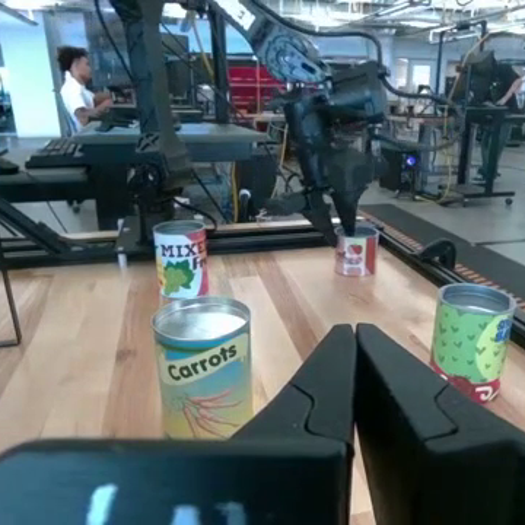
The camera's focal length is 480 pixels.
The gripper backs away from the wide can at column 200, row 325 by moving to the right.
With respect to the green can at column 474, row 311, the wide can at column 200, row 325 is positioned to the left in the frame.
